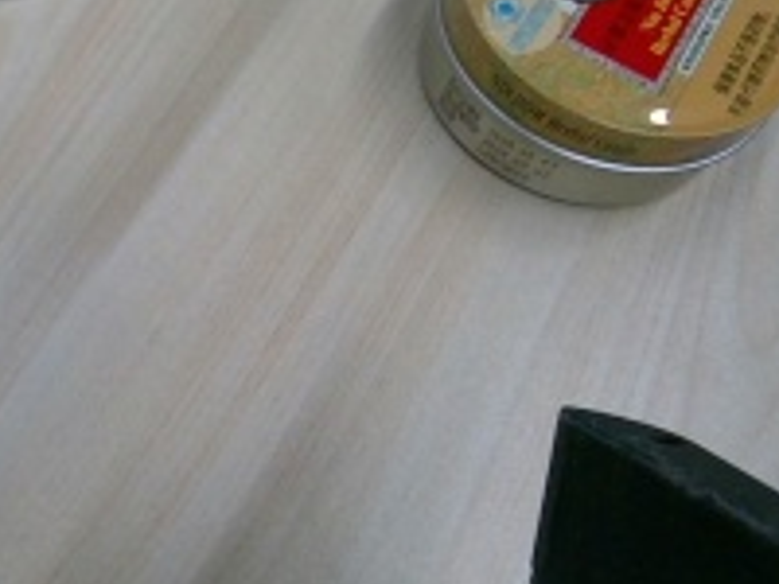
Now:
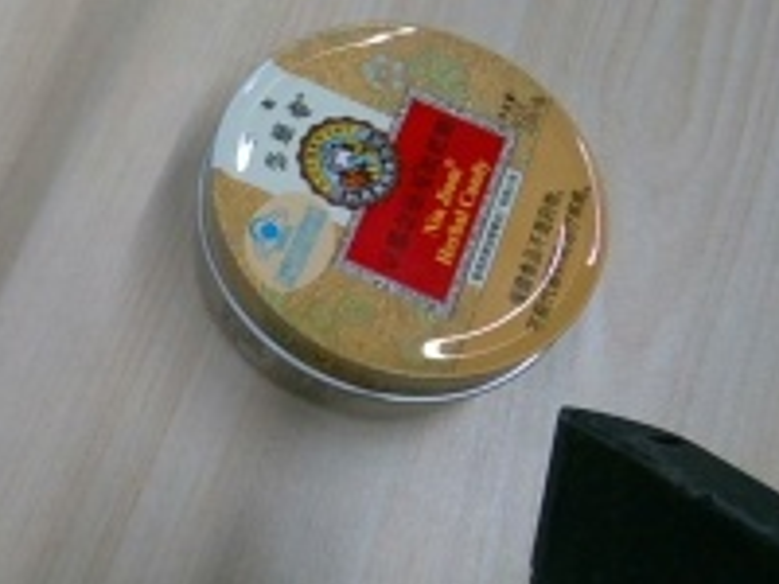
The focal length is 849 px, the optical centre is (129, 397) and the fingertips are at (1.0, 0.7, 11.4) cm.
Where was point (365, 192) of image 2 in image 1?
out of view
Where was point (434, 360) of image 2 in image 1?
[643, 123]
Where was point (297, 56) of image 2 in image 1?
out of view
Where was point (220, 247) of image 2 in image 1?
[460, 17]
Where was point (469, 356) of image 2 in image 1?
[674, 123]
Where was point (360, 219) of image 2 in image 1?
[585, 12]
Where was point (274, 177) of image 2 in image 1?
out of view
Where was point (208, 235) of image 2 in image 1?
[445, 14]
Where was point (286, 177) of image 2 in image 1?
out of view
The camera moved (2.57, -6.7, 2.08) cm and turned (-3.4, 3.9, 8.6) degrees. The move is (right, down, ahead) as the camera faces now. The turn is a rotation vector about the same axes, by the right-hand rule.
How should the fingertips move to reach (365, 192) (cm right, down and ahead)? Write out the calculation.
Same point in image 1: out of view, so can't triangulate
Depth ≈ 14.5 cm
Right of the camera = (x − centre x) × depth / focal length = (365 − 129) × 14.5 / 849 = 4.0 cm
Down from the camera = (y − centre y) × depth / focal length = (192 − 397) × 14.5 / 849 = -3.5 cm
Offset = (right, down, depth) − fingertips = (4.0, -3.5, 14.5) − (1.0, 0.7, 11.4) = (3.0, -4.2, 3.1) cm
Is that point where the fingertips would close? no
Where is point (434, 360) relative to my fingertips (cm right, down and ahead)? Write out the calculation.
Same point in image 1: (643, 123)
Lens distortion: small
With the camera's turn undone = (643, 123) rotated by (3.4, -3.9, -8.6) degrees = (529, 8)
Shift in y = 8 − 360 = -352 px
Pixels from centre = 8 − 397 = -389 px
Depth = (focal length × move down − pixels from centre × move ahead) / shift = (849 × (-6.7) − (-389) × 2.08) / (-352) = (-5688.3 − (-809.12)) / (-352) = -4879.18 / (-352) = 13.9 cm
Right of the camera = (x − centre x) × depth / focal length = (434 − 129) × 13.9 / 849 = 5.0 cm
Down from the camera = (y − centre y) × depth / focal length = (360 − 397) × 13.9 / 849 = -0.6 cm
Offset = (right, down, depth) − fingertips = (5.0, -0.6, 13.9) − (1.0, 0.7, 11.4) = (4.0, -1.3, 2.5) cm
Is that point where the fingertips would close? no
